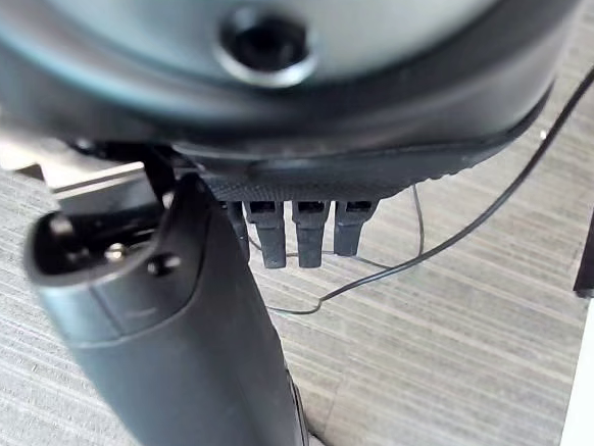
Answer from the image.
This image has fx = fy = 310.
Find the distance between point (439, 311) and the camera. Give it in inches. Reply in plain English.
The z-distance from the camera to point (439, 311) is 23.5 in.
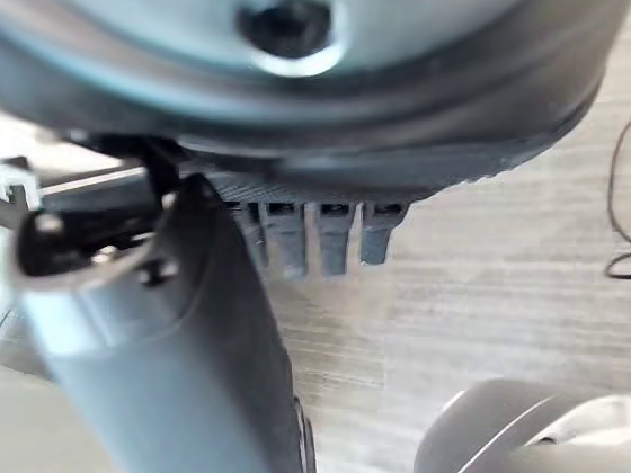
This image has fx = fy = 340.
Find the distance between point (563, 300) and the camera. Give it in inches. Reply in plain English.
The z-distance from the camera to point (563, 300) is 21.9 in.
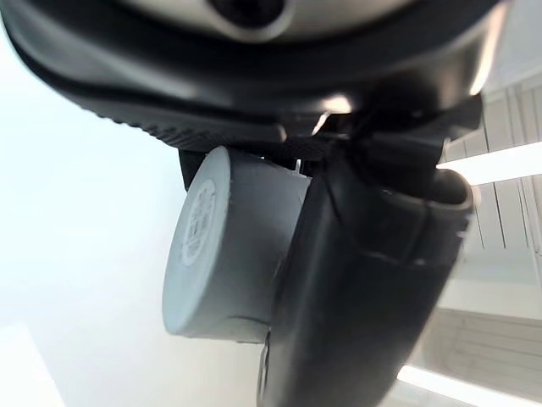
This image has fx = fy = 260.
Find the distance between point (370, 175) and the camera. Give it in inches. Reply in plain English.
The z-distance from the camera to point (370, 175) is 2.0 in.
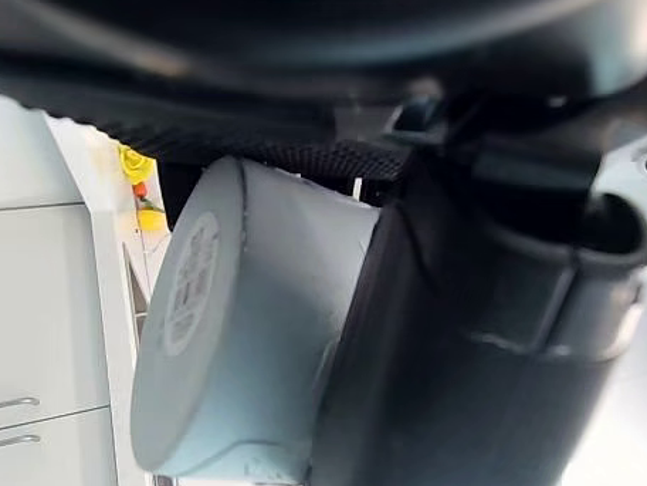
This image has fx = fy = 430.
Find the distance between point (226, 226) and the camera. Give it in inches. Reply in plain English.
The z-distance from the camera to point (226, 226) is 3.3 in.
